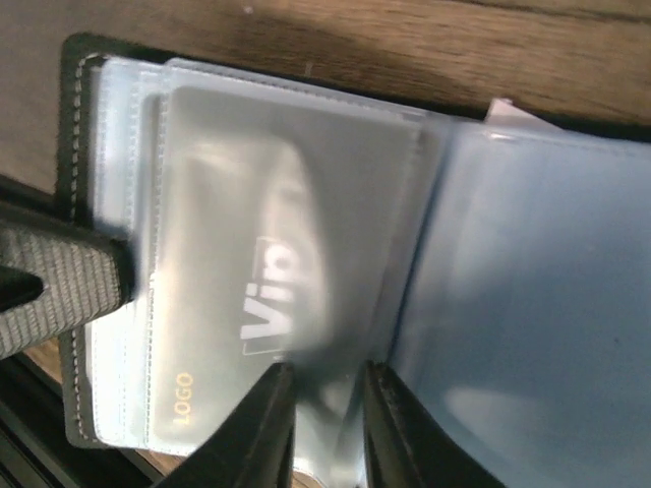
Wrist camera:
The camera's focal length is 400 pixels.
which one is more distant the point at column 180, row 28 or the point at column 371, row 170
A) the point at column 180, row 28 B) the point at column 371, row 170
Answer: A) the point at column 180, row 28
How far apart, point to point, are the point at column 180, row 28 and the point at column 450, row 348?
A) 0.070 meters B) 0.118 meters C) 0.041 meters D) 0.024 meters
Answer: B) 0.118 meters
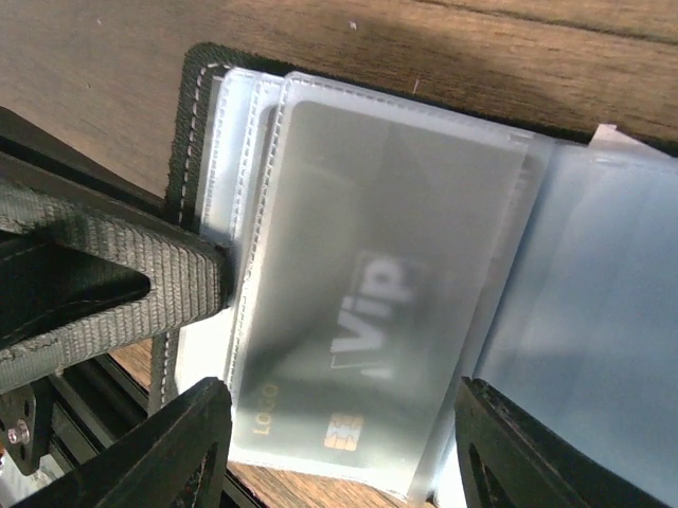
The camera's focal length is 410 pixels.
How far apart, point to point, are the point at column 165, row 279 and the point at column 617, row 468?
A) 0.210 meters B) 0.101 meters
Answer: B) 0.101 meters
